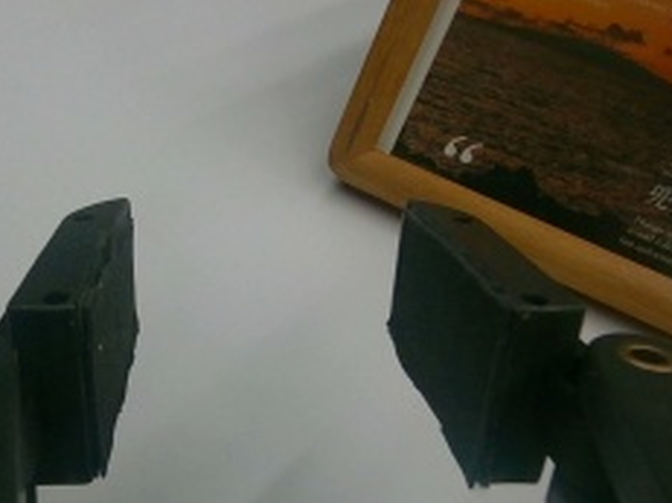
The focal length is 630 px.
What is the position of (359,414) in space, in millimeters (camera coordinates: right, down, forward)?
(6, 43, 166)

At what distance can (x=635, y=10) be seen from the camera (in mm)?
189

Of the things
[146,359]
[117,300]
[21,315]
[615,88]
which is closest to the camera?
[21,315]

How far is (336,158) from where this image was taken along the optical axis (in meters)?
0.219

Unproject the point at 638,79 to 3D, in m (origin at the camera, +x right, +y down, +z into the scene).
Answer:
(0.082, -0.047, 0.194)

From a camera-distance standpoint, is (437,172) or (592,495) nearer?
(592,495)

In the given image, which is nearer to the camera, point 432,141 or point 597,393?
point 597,393

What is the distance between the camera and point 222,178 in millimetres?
222

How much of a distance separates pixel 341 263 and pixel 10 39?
7.13 inches

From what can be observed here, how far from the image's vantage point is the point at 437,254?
99 mm

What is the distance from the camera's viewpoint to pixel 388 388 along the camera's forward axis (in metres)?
0.174

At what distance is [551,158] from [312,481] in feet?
0.398

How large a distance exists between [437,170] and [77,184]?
0.392 ft

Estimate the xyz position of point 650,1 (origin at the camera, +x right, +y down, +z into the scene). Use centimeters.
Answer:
(8.2, -6.6, 18.7)

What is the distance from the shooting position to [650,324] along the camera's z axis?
0.216 m

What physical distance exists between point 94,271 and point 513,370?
0.185 feet

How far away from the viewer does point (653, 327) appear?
0.709ft

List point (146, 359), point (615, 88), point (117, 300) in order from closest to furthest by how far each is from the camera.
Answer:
point (117, 300) → point (146, 359) → point (615, 88)

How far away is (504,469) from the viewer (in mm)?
88

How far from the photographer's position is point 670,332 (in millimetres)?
210

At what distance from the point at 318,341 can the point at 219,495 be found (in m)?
0.054

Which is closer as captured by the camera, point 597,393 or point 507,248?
point 597,393
